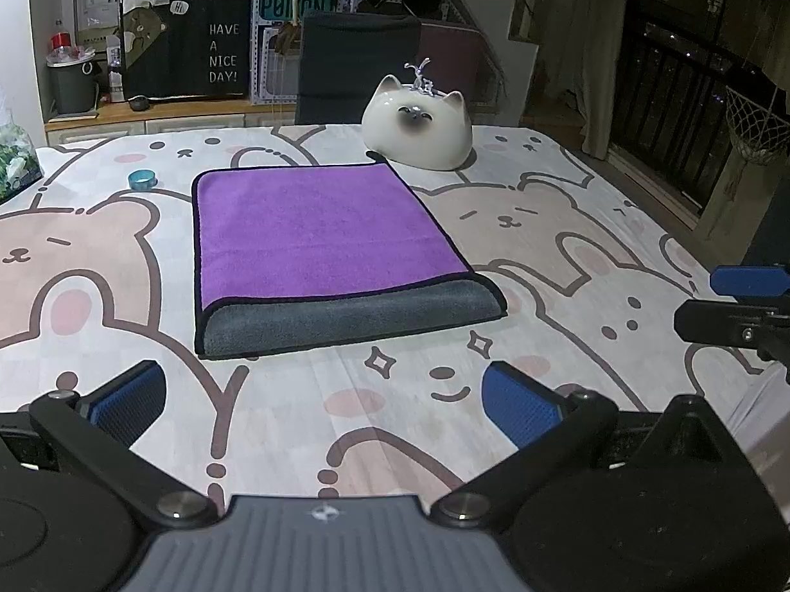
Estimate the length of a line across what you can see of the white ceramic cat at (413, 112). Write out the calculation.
Actual span ≈ 16.8 cm
Edges: (375, 92), (471, 142)
Span in pixels = √((471 − 375)² + (142 − 92)²) = 108 px
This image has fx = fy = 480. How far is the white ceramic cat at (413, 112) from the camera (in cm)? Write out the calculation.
Depth = focal length × actual span ÷ span in pixels = 480 × 16.8 ÷ 108 = 74.7 cm
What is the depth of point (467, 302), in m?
0.46
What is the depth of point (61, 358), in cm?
37.1
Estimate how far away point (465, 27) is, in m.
2.05
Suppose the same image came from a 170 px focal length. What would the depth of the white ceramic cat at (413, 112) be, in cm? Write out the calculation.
Depth = focal length × actual span ÷ span in pixels = 170 × 16.8 ÷ 108 = 26.4 cm
